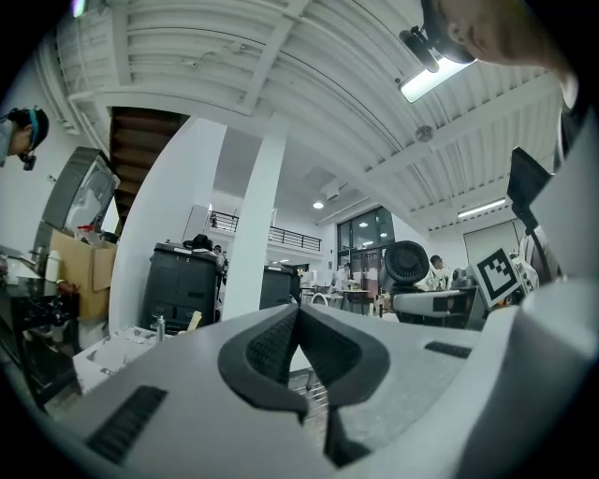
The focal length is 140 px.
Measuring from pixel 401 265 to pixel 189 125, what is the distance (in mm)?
1847

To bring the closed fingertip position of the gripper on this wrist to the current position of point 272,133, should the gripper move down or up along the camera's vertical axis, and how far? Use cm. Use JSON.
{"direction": "up", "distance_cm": 103.7}

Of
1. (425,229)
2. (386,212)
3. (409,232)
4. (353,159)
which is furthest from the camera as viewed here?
(386,212)

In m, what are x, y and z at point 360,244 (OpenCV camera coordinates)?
(2.814, 0.365, 6.010)

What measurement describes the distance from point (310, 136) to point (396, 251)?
5.606ft

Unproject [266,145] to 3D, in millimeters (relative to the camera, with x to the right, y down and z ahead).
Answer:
(-276, -791, 1080)

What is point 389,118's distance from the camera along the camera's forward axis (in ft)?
3.693

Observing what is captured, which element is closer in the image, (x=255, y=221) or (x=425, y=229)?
(x=255, y=221)

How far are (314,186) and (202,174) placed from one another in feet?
14.214

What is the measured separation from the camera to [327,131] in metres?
1.428

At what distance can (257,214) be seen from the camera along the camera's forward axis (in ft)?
2.978

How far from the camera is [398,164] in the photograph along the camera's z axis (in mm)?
1547

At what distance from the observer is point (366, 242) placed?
229.84 inches

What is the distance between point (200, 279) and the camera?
2.960 ft

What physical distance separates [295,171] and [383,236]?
14.342 ft

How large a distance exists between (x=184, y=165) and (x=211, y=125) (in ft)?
2.496

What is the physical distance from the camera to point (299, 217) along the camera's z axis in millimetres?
7206

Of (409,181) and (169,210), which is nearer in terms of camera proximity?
(169,210)

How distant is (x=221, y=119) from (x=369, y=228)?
6302mm

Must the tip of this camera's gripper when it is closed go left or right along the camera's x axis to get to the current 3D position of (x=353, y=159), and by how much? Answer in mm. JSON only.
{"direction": "right", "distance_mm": 771}

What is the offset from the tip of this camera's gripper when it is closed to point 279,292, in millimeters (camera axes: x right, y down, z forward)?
(-190, 489, 1193)

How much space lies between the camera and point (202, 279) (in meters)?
0.911

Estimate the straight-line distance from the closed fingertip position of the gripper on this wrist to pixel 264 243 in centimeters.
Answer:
80.6

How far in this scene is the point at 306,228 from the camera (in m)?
7.208

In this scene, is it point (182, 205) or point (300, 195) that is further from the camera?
point (300, 195)

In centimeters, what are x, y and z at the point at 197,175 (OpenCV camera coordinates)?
(-152.9, -92.7, 176.3)

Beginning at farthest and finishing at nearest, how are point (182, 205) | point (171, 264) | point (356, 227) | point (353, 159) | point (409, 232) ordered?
1. point (356, 227)
2. point (409, 232)
3. point (353, 159)
4. point (182, 205)
5. point (171, 264)
